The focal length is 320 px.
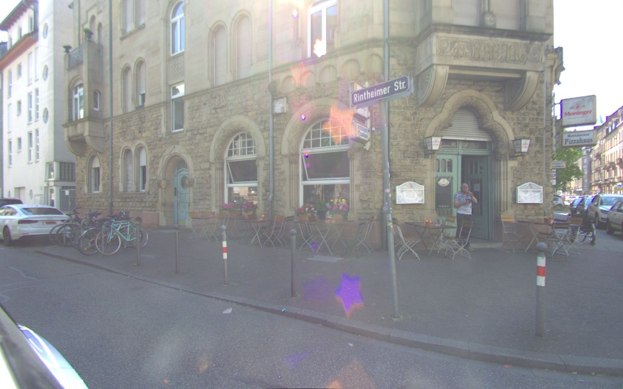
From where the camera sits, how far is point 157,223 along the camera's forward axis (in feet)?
45.9

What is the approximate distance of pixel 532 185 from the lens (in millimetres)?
8684

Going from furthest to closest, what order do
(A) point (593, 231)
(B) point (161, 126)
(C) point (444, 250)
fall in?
(B) point (161, 126), (A) point (593, 231), (C) point (444, 250)

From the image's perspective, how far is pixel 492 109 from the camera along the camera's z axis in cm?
865

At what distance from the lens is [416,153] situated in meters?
8.35

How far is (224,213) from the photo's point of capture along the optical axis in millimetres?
10166

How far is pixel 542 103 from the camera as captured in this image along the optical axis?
888 cm

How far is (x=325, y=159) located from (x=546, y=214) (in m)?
8.81

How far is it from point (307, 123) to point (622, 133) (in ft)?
273

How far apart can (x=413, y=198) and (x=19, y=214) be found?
1276 centimetres

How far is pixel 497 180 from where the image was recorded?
889cm

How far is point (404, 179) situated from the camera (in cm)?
833

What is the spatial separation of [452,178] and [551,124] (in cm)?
323

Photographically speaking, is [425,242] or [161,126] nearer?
[425,242]

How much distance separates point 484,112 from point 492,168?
1.53 metres

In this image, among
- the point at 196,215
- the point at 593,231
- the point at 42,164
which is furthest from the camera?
the point at 42,164

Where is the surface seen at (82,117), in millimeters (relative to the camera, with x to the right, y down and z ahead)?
(-12667, -4188, 18266)

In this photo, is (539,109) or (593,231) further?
(593,231)

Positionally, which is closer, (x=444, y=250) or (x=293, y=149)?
(x=444, y=250)

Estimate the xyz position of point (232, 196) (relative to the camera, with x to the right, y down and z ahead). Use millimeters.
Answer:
(-2780, 104, 12129)

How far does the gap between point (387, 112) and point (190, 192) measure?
10.4 m

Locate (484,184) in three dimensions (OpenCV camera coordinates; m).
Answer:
(5.14, -0.25, 9.33)

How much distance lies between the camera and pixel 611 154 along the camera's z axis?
73.6 m
